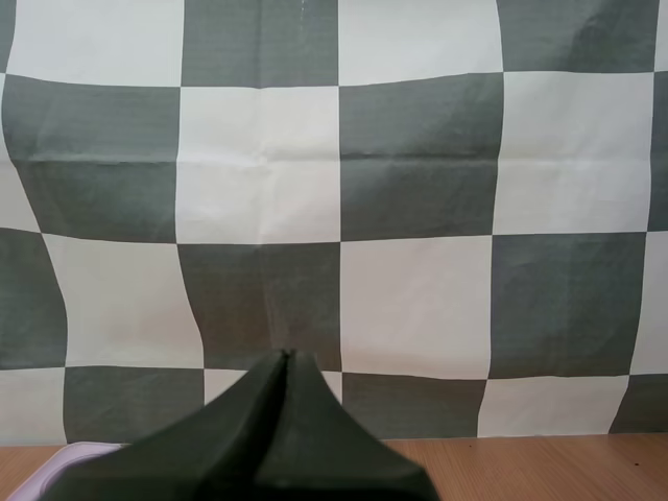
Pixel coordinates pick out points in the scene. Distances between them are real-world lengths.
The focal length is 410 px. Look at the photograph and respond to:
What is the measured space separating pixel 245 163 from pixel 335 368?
0.760 ft

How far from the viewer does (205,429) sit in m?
0.066

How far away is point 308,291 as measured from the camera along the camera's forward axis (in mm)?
398

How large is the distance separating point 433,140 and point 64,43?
0.364 m

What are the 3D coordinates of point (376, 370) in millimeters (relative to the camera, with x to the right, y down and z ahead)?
(42, 123, 431)

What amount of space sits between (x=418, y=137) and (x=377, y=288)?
150 mm

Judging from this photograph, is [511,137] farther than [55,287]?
No

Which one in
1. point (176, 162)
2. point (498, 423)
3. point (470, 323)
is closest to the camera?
point (176, 162)

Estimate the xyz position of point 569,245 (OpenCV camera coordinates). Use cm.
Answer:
(23.4, -0.9, 40.4)

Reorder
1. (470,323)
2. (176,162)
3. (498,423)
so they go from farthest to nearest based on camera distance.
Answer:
(498,423) > (470,323) > (176,162)

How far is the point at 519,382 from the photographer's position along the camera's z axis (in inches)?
16.96

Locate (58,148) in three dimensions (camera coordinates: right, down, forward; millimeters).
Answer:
(-259, -99, 374)

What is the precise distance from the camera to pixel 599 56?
384 millimetres

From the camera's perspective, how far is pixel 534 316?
41.4 cm

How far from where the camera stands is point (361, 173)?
1.247ft

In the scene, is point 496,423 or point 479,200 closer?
point 479,200

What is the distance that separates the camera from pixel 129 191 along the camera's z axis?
378 mm

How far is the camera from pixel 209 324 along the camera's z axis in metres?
0.420

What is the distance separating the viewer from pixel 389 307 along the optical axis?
0.407 m

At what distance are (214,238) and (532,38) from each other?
35.7 cm

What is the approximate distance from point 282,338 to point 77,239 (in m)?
0.226

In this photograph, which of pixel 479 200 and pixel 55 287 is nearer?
pixel 479 200
